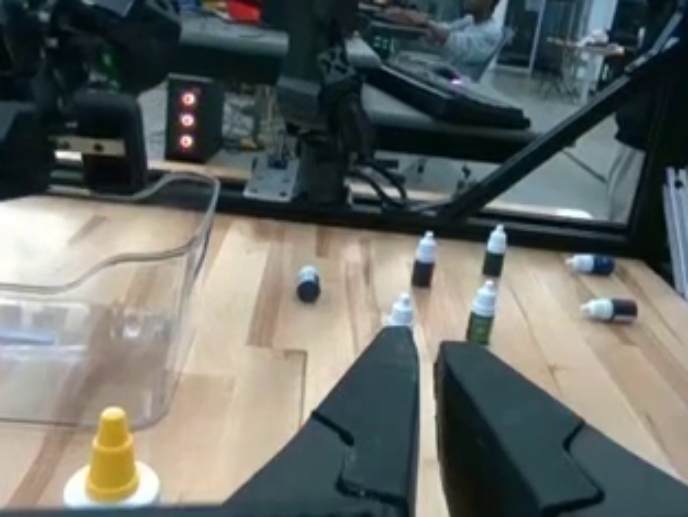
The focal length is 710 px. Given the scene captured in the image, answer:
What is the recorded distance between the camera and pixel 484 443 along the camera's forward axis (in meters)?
0.075

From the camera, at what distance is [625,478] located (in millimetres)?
63

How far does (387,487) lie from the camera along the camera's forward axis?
0.060m

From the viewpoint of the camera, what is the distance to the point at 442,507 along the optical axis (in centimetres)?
32.6

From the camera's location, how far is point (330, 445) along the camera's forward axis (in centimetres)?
6.9

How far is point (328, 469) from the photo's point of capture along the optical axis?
0.210 ft

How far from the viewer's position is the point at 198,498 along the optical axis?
31.7 cm

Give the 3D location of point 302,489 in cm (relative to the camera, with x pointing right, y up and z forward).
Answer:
(-0.3, -1.9, 6.0)

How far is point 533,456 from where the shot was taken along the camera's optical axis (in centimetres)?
6.7

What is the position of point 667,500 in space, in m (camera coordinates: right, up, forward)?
(0.027, -0.020, 0.058)

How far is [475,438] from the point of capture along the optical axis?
0.079 meters
